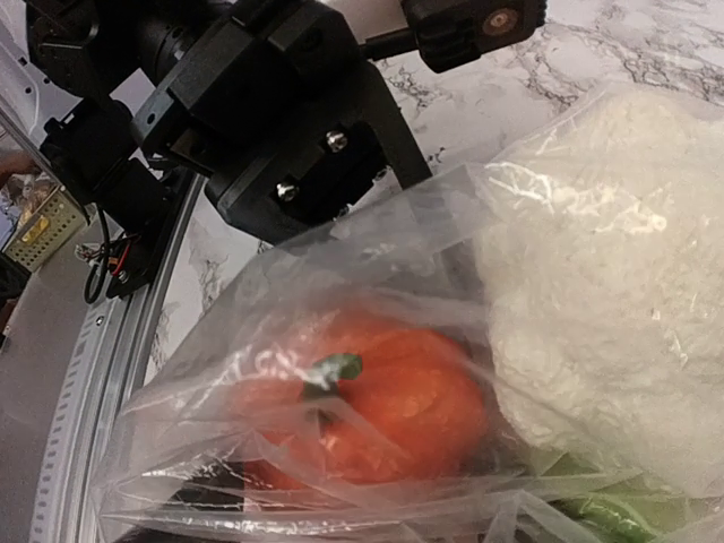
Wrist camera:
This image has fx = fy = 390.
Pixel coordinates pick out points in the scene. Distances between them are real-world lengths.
Operator: How far is the spot at pixel (95, 451) located from the spot at pixel (173, 101)? Tell me briefly.
Robot: approx 239mm
Operator: What's the range from the camera to the spot at pixel (283, 15)? Tell me briefly.
Robot: Around 89mm.
Operator: Based on this photo, what's the distance between the spot at pixel (95, 66) and the spot at pixel (315, 200)? Tell me briefly.
Robot: About 141mm apart.
